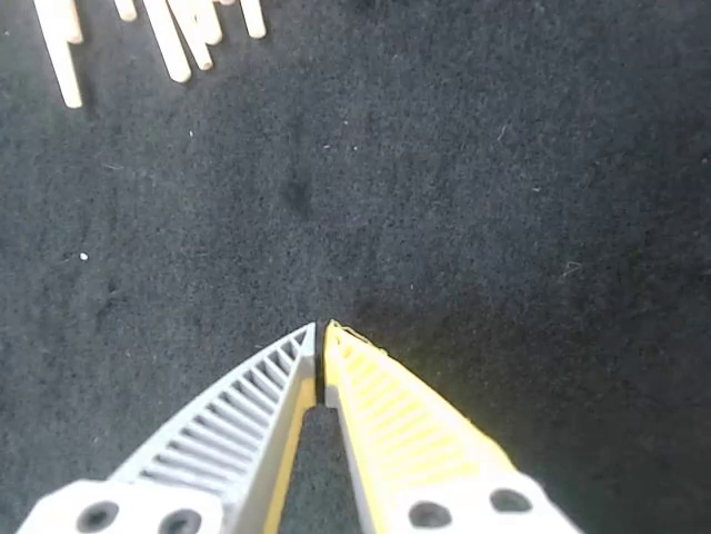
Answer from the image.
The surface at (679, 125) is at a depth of 5.6 inches.
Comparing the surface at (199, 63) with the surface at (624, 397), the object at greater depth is the surface at (199, 63).
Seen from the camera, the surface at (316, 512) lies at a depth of 5.9 inches.
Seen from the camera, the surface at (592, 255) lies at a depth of 5.6 inches.
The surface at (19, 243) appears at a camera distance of 6.6 inches.
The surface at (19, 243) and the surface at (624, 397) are 7.5 inches apart.
